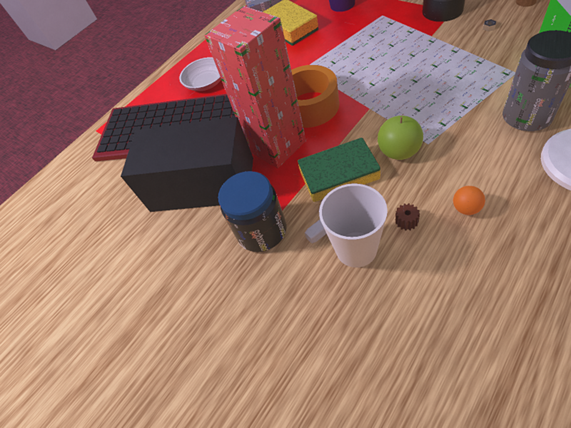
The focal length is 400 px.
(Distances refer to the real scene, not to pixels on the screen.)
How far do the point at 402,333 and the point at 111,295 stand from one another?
39.5cm

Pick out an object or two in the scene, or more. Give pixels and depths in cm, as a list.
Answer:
- box (259,82): 51.6 cm
- gear (407,217): 52.3 cm
- jar (253,211): 48.4 cm

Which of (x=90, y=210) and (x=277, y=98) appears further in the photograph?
(x=90, y=210)

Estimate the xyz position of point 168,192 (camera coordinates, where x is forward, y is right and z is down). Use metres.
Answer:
(0.595, -0.172, -0.032)

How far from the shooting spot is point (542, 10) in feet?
2.406

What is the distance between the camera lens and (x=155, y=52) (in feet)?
7.342

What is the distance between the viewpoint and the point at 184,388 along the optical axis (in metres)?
0.476

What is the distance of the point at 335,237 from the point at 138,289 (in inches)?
11.61

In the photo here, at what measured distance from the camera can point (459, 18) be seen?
76.6 centimetres

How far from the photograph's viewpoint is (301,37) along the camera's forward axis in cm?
81.9

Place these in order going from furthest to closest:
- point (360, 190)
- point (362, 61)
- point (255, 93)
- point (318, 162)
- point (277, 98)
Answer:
point (362, 61) > point (318, 162) > point (277, 98) > point (255, 93) > point (360, 190)

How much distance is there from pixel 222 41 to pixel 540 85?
0.408 meters

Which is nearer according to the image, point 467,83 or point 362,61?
point 467,83

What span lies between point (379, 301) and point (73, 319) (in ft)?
1.361

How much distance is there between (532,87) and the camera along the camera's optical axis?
52.7 centimetres

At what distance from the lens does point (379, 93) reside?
2.273 feet

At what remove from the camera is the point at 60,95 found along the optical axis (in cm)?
218.0

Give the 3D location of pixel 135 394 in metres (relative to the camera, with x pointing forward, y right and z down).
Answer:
(0.483, -0.179, 0.217)
